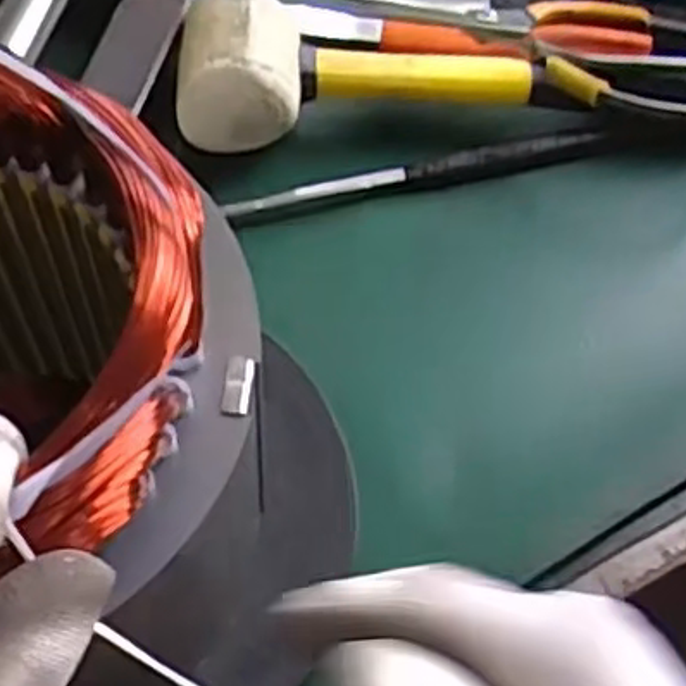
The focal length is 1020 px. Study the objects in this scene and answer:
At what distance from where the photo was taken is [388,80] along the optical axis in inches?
17.33

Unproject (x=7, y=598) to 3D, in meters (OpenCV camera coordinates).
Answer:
(-0.062, 0.047, 0.179)

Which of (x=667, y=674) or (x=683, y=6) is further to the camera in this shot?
(x=683, y=6)

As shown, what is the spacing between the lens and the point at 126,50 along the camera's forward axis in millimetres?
444

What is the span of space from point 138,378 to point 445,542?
191 millimetres

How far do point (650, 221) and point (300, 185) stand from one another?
150 mm

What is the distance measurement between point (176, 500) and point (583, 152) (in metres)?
0.302

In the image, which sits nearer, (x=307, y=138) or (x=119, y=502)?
(x=119, y=502)

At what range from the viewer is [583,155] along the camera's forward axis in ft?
1.536

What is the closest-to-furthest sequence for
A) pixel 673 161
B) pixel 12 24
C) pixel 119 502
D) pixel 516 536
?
pixel 119 502 < pixel 516 536 < pixel 12 24 < pixel 673 161

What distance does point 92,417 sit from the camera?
0.633ft

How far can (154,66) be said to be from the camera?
443 millimetres

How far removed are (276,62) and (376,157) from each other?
0.064 meters

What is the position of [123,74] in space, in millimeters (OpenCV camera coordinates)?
(-94, -113, 437)

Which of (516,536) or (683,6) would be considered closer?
(516,536)

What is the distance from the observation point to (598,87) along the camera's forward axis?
0.421 metres

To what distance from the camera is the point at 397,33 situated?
48.0 cm

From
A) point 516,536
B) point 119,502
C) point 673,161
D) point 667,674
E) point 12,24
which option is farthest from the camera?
point 673,161

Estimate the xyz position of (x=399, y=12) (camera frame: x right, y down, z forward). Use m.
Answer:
(0.024, -0.147, 0.479)

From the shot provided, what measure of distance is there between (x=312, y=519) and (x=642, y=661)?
15.5 cm

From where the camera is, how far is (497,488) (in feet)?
1.233

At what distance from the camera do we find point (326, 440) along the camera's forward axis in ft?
1.223

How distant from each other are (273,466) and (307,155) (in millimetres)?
160
